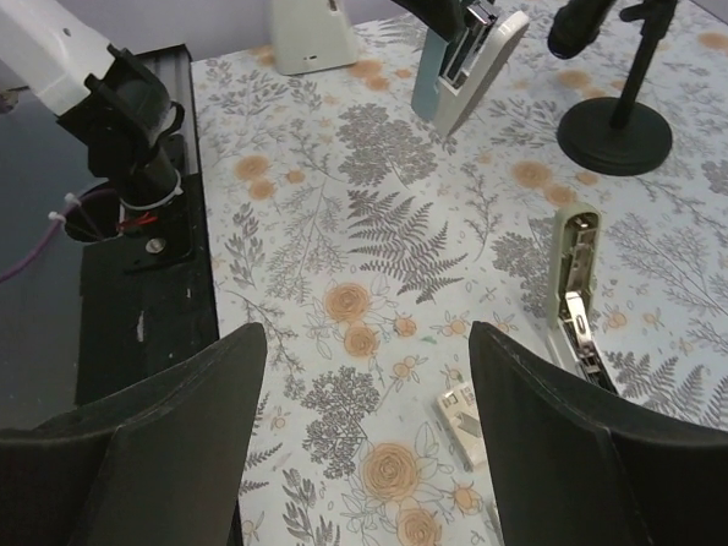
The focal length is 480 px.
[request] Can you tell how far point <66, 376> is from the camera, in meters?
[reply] 0.410 meters.
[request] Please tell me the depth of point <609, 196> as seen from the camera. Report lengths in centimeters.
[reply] 46.6 centimeters.
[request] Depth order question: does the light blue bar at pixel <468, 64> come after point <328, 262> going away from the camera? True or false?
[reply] False.
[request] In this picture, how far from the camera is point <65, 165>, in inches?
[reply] 22.8 inches.
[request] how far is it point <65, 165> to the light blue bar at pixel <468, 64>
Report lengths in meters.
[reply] 0.515 meters.
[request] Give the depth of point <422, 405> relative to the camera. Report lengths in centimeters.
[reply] 36.3 centimeters.
